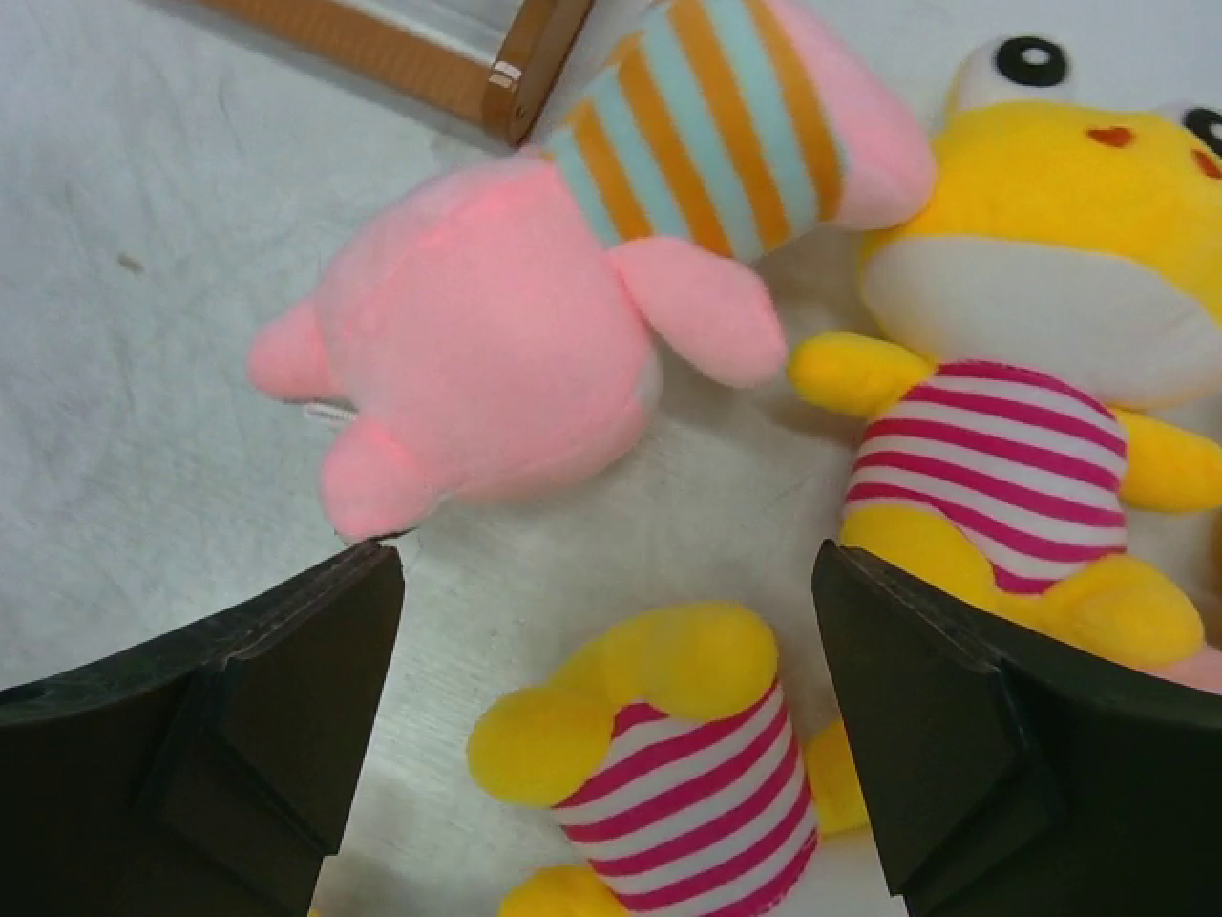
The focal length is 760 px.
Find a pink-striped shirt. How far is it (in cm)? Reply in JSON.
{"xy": [995, 447], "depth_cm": 21.8}
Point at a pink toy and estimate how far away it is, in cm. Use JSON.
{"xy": [485, 319], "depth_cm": 19.8}
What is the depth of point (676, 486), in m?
0.282
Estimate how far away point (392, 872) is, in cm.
27.0
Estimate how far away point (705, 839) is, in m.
0.206
